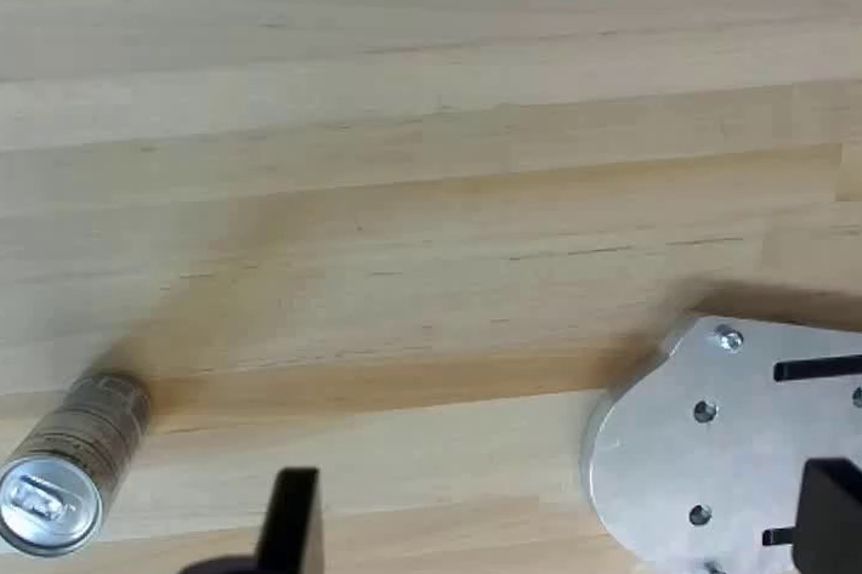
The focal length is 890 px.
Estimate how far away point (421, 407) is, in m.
0.547
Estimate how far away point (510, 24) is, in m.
0.482
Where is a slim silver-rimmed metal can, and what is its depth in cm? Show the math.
Pixel: (57, 479)
Edge pixels: (31, 430), (114, 492)
Size in pixels = sqrt((114 - 31)^2 + (492 - 430)^2) = 104 px
Physical size ≈ 4.9 cm
Depth = focal length * physical size / size in pixels = 890 * 4.9 / 104 = 41.9 cm
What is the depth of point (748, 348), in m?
0.534
